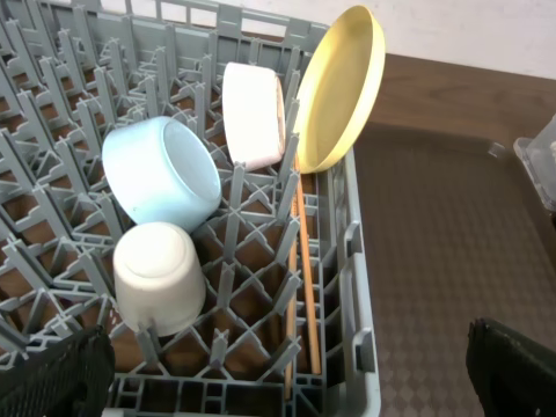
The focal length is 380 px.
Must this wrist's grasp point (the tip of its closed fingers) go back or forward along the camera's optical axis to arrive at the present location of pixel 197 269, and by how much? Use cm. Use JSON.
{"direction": "forward", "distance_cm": 20.2}

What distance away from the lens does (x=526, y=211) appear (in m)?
0.52

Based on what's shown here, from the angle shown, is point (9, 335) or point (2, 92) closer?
point (9, 335)

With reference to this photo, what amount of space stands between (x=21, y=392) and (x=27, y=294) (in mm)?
333

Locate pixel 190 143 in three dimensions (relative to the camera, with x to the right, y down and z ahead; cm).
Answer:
(-8.3, -6.2, 36.0)

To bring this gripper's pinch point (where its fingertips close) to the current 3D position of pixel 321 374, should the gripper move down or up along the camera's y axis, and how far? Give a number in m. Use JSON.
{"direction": "down", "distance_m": 0.116}

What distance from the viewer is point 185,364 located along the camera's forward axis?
0.33m

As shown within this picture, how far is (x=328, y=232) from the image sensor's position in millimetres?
385

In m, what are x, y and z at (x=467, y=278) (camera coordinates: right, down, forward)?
(0.224, 0.083, 0.440)

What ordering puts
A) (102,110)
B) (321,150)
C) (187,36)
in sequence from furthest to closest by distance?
1. (187,36)
2. (102,110)
3. (321,150)

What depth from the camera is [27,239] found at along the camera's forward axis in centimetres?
38.0

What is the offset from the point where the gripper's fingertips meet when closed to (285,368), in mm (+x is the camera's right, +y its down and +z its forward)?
(6, 107, 234)

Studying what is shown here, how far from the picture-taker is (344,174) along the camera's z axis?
0.37m

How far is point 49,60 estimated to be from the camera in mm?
403

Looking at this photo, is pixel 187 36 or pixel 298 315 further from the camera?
pixel 187 36

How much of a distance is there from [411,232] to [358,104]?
19.7 cm

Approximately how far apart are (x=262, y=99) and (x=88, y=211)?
0.720 ft

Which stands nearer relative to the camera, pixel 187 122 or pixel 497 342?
pixel 497 342

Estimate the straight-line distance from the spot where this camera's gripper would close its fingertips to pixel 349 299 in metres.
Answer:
0.25

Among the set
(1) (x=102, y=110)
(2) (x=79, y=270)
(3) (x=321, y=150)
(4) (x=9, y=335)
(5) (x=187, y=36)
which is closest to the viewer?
(4) (x=9, y=335)

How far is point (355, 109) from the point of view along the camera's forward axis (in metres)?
0.34

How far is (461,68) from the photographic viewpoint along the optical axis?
0.70 meters

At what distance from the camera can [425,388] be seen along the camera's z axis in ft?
1.18

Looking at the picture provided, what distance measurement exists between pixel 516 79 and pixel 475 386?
2.651 feet

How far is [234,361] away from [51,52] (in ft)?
1.61

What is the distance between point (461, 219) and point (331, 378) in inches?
11.08

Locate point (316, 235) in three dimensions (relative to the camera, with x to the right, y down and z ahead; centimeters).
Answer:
(4.3, 3.0, 42.1)
